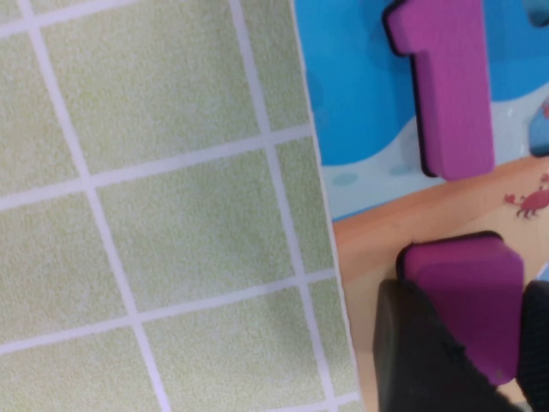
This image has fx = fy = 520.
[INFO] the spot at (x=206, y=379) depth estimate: 15.4cm.
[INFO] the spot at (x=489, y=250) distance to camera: 11.2cm.
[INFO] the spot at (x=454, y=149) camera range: 10.5cm.
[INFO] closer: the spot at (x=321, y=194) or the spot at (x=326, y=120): The spot at (x=326, y=120).
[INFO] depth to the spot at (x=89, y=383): 15.4cm.
